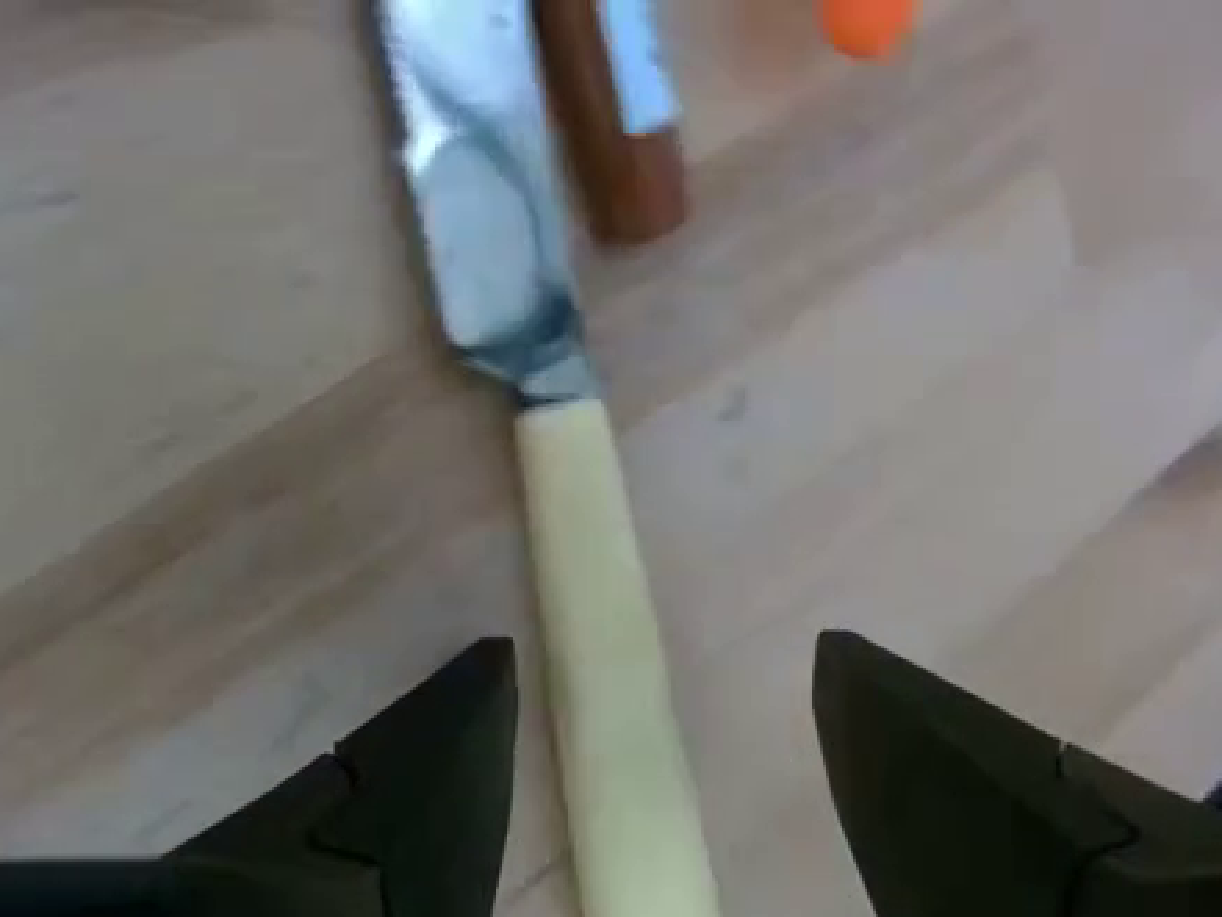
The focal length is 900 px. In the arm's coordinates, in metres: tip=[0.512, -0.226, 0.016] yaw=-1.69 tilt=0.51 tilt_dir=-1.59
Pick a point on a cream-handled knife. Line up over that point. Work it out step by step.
Cream-handled knife: at (611, 693)
Spot straight below the gripper: (637, 649)
Error right in the image ≈ -0.004 m
Error up in the image ≈ -0.005 m
Image right, in the arm's axes = (cos(yaw), sin(yaw)) = (cos(-1.69), sin(-1.69)) = (-0.119, -0.993)
Image up, in the arm's axes = (-sin(yaw), cos(yaw)) = (0.993, -0.119)
Move = error right × image right + error up × image up = -0.004 × (-0.119, -0.993) + (-0.005) × (0.993, -0.119) = (-0.004, 0.005) m
Target = tip + move = (0.512, -0.226) + (-0.004, 0.005) = (0.508, -0.221) m
Length of the move = √((-0.004)² + 0.005²) = 0.006 m
Already lined up (within 0.02 m)? 0.006 < 0.02, so yes
